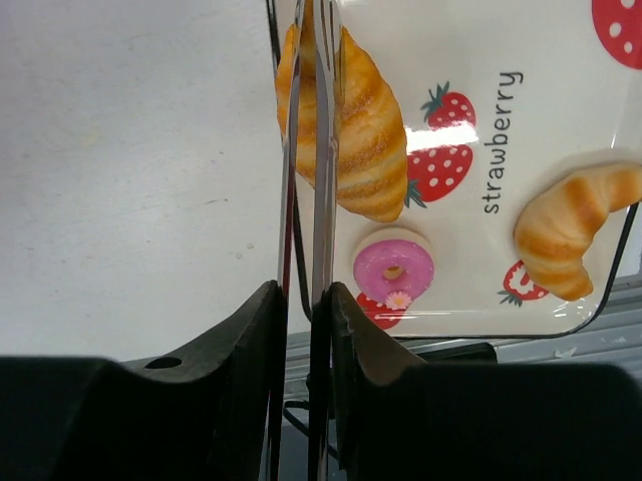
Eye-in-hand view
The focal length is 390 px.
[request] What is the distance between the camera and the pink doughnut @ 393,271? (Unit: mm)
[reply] 319 mm.
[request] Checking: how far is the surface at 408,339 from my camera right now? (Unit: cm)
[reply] 37.8 cm.
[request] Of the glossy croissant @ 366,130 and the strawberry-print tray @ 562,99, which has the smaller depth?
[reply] The glossy croissant.
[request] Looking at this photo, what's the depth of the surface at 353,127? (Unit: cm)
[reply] 19.7 cm.
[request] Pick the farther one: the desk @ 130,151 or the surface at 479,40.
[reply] The desk @ 130,151.
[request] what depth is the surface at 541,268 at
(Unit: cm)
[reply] 30.3 cm.
